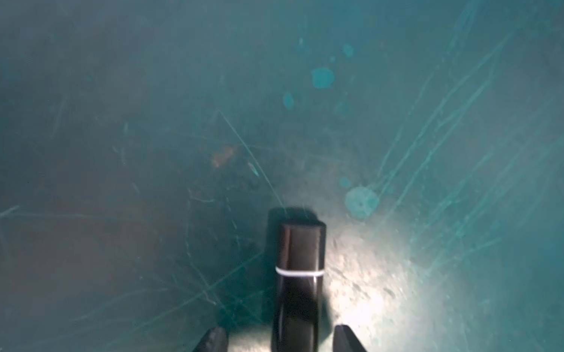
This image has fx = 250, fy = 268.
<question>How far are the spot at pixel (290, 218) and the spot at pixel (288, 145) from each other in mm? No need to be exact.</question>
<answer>25 mm.</answer>
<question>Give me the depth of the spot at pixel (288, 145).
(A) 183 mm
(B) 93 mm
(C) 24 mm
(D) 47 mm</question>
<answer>(B)</answer>
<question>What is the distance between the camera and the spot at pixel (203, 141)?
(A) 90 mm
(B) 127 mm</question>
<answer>(A)</answer>
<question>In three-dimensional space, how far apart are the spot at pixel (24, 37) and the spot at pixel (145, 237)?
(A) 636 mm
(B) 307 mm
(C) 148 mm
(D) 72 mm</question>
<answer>(D)</answer>
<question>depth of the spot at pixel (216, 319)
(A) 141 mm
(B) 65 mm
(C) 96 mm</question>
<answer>(C)</answer>
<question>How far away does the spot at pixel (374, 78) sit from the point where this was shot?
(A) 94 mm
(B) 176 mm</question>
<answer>(A)</answer>
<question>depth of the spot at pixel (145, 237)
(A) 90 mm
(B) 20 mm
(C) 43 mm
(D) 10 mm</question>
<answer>(A)</answer>
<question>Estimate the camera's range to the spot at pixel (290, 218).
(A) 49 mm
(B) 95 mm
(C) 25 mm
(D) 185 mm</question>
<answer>(B)</answer>
